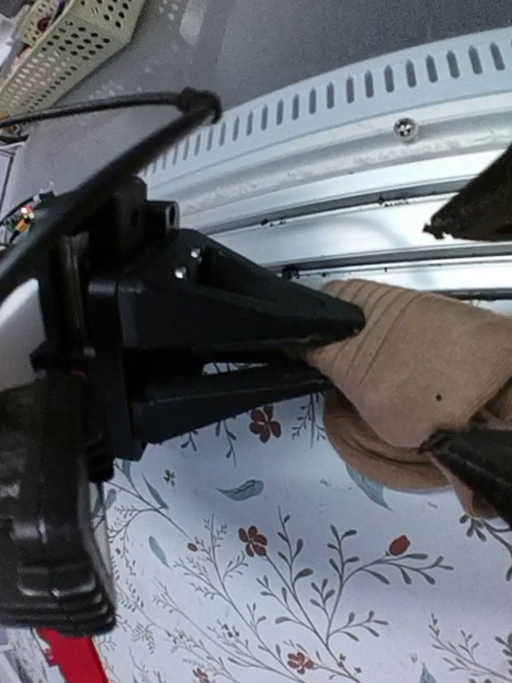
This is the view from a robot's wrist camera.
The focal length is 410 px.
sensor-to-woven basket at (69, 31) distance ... 304 millimetres
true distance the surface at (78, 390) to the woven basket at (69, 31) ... 419 millimetres
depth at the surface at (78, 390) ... 86 millimetres
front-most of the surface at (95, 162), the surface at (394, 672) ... The surface at (394, 672)
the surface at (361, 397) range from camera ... 122 millimetres
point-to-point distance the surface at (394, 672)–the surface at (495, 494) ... 142 millimetres
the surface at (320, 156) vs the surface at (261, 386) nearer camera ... The surface at (261, 386)
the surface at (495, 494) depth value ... 67 millimetres
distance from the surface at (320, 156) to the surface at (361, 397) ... 127 millimetres
